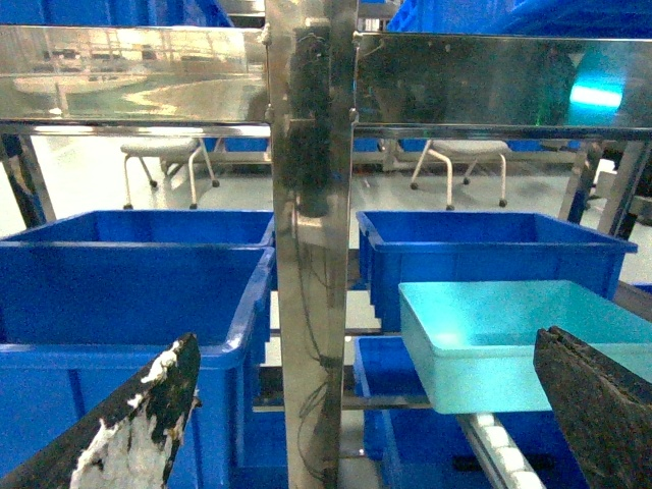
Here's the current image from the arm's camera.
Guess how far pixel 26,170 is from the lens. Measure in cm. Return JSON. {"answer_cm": 91.2}
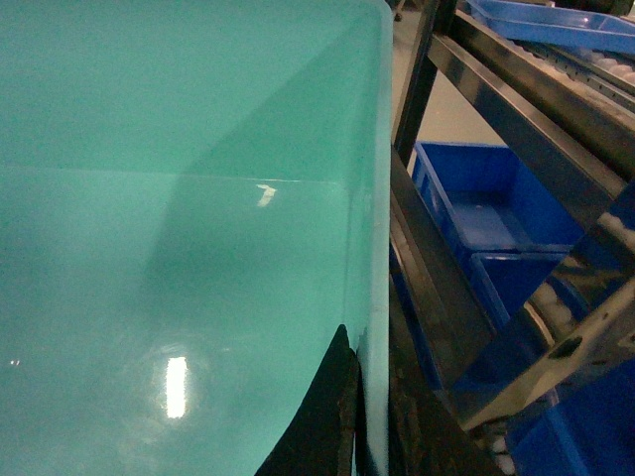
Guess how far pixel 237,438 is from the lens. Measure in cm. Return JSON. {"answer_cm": 15.8}
